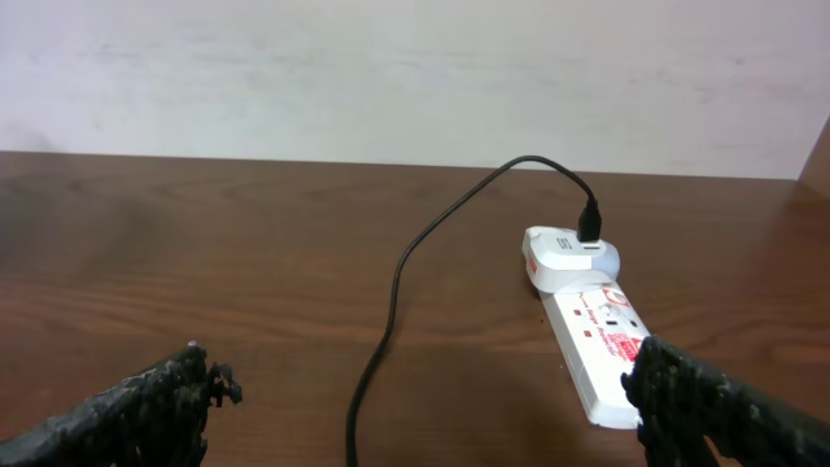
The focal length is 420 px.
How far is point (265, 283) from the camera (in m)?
0.386
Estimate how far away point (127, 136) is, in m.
0.608
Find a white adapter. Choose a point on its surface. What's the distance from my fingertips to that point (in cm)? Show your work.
Where the fingertips would meet: pixel (410, 385), depth ~ 9.5 cm
White adapter: pixel (601, 331), depth ~ 30.8 cm
Forward = object depth - fingertip depth = 30.8 - 9.5 = 21.3 cm
Right of the fingertips ~ 14.0 cm
Down from the fingertips ~ 3.9 cm
Total distance = sqrt(forward**2 + right**2 + down**2) = sqrt(21.3**2 + 14.0**2 + 3.9**2) = 25.8 cm
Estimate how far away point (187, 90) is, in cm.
57.1
